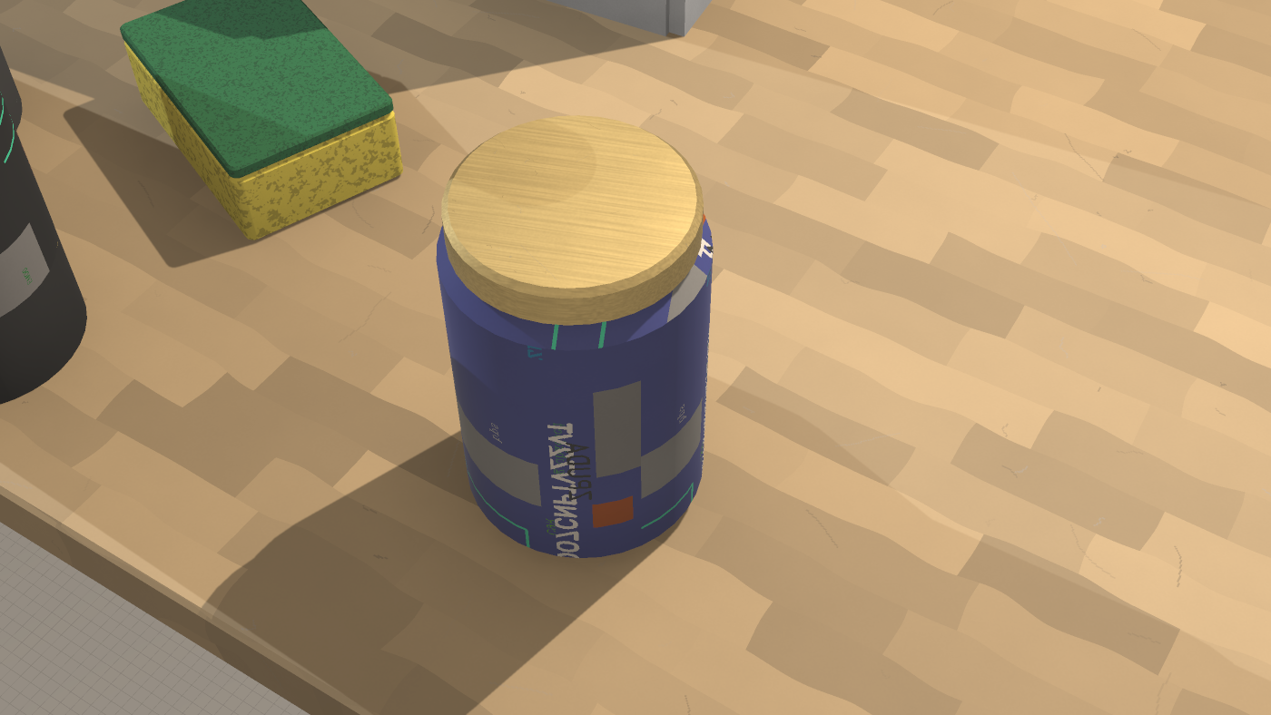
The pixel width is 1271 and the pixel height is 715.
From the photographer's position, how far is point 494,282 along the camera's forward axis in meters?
0.434

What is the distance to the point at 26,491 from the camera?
54.8cm

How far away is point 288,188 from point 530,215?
202 mm

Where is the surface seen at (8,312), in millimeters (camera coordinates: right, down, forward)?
(-220, -16, 549)

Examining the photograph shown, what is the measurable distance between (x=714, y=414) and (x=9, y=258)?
9.90 inches

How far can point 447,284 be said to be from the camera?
0.457 m

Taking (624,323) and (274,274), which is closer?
(624,323)

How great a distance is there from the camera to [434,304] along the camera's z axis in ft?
1.984

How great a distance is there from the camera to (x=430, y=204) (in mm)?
641

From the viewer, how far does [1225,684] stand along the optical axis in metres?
0.497

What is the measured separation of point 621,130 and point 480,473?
0.123 metres

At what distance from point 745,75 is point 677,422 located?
0.253 meters

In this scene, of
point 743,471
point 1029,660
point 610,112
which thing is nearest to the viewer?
point 1029,660

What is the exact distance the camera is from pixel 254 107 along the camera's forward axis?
619 mm

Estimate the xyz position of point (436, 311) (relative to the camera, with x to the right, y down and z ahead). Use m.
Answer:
(-0.077, -0.018, 0.602)

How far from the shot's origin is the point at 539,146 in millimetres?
467

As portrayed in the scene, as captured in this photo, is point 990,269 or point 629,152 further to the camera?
point 990,269

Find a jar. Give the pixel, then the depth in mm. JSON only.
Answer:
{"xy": [578, 331], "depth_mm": 441}
